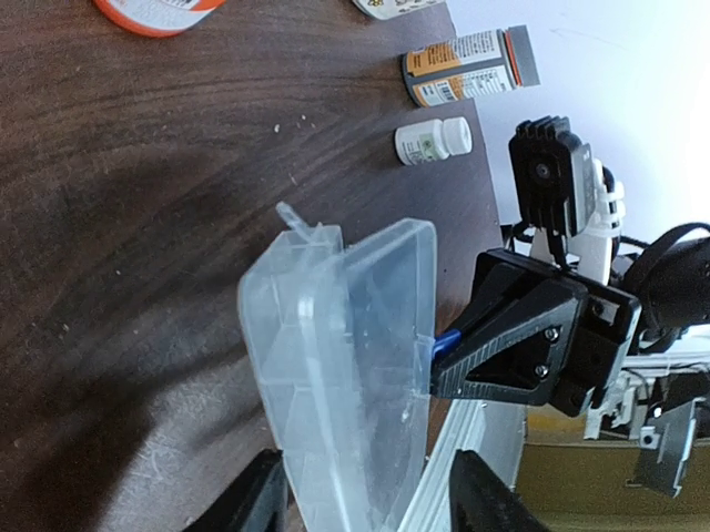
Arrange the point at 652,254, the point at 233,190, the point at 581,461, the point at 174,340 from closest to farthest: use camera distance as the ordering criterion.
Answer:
the point at 174,340
the point at 233,190
the point at 652,254
the point at 581,461

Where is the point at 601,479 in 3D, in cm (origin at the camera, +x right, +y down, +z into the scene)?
(171.4, 146.4, 205.7)

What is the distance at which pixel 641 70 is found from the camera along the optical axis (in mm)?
408

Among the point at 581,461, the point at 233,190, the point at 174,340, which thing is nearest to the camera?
the point at 174,340

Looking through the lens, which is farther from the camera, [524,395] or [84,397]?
[524,395]

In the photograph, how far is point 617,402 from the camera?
73.9 centimetres

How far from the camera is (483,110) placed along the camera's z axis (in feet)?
1.815

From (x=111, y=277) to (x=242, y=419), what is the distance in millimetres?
72

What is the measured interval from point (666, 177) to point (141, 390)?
0.706 meters

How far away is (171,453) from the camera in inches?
4.04

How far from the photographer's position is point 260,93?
5.67 inches

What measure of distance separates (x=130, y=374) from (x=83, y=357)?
0.63 inches

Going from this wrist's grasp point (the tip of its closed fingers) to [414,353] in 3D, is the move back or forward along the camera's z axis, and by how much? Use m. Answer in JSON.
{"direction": "forward", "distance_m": 0.043}

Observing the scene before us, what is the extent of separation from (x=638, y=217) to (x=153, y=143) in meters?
0.684

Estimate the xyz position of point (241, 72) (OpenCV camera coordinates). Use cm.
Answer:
(-5.2, -8.6, 13.4)

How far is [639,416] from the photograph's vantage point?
25.86 inches

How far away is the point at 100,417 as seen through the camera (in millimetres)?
84

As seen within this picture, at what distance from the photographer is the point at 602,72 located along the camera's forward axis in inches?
17.34

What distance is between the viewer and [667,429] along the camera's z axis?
0.598m

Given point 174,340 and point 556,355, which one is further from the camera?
point 556,355

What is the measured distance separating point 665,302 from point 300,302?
22.4 cm

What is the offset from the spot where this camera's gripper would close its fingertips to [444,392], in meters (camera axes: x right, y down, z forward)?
(0.032, -0.005, 0.056)

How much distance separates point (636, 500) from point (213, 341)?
3021 millimetres

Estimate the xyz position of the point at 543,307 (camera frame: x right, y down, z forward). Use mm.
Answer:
(80, 14, 154)

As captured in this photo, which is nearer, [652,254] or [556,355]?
[556,355]

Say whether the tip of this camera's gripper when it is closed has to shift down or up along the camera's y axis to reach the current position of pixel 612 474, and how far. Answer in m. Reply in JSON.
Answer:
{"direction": "down", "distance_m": 1.382}

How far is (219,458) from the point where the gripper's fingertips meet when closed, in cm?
6.2
